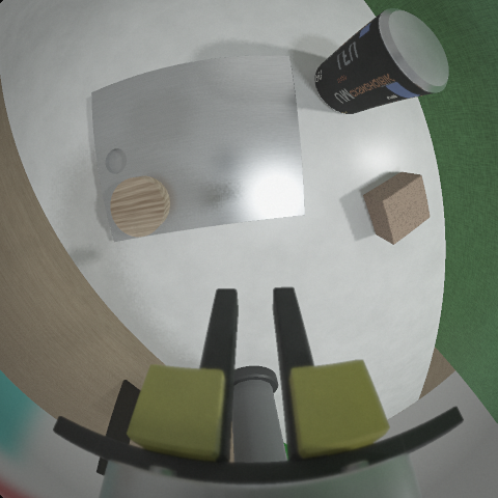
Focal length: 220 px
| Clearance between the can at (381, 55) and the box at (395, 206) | 3 in |
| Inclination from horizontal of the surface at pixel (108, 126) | 0 degrees |
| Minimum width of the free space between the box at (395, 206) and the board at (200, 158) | 3 in |
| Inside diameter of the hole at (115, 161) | 1 in |
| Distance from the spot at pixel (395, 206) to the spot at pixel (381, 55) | 6 in |
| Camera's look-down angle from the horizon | 68 degrees |
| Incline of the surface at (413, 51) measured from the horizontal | 0 degrees |
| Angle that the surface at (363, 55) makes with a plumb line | 0 degrees |
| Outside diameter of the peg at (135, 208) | 2 in |
